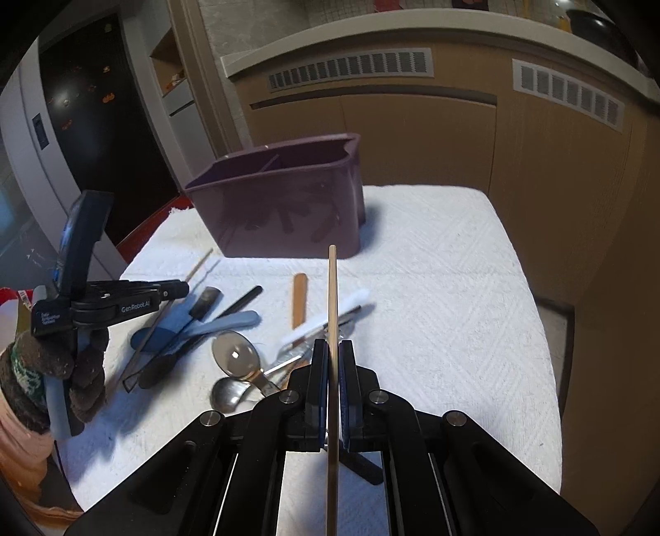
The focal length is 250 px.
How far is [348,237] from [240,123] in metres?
0.99

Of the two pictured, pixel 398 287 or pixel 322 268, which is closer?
pixel 398 287

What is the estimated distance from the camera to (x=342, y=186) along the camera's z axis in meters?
0.20

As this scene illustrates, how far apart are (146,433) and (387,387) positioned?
224 mm

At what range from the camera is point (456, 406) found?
14.5 centimetres

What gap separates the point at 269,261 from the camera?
0.28 meters

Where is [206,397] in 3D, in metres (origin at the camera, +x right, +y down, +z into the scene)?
(-0.106, 0.101, 0.181)

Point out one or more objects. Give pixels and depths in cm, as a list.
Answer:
- white textured towel (433,289): 21.6 cm
- purple bin (285,206): 22.7 cm
- spoons (235,355): 18.4 cm

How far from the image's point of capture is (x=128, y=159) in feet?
4.90

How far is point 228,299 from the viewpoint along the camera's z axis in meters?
0.26

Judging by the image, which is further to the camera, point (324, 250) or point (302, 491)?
point (324, 250)

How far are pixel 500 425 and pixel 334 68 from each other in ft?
2.73

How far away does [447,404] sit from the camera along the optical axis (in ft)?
0.48

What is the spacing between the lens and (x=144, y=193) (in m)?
1.76

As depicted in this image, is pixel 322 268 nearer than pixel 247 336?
No

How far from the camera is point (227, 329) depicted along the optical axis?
22.6 cm

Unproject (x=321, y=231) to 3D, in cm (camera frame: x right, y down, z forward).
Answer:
(-0.9, -4.7, 24.1)

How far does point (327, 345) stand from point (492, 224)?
262 millimetres
